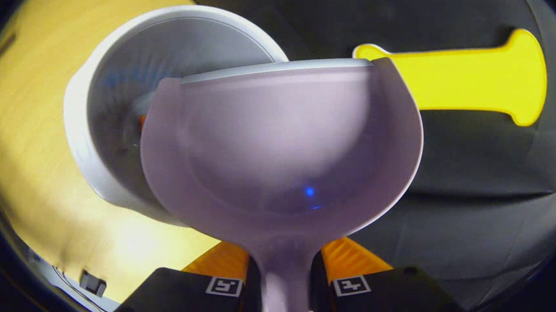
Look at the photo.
Question: Work out how far pixel x=221, y=180 is from the camera's viewpoint. I need it in meters.
Answer: 0.166 metres.

Question: camera to the dustpan located at x=284, y=150 distance pls
I need it in meters.
Answer: 0.167 metres.

Question: Work out which of pixel x=260, y=158 and pixel x=334, y=263 is closer to the camera.
Answer: Pixel x=334, y=263.

